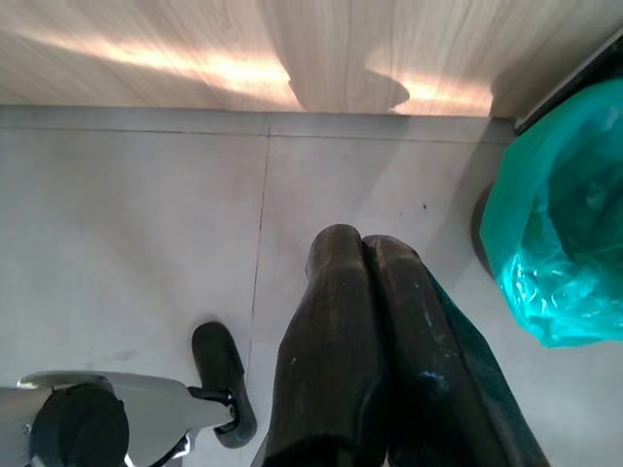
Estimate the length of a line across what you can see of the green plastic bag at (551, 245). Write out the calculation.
Actual size ≈ 25.7 cm
Edges: (551, 111), (551, 345)
Apparent size = 345 - 111 = 234 px
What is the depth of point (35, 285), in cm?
68.6
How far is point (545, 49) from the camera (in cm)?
43.1
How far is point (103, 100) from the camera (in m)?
0.667
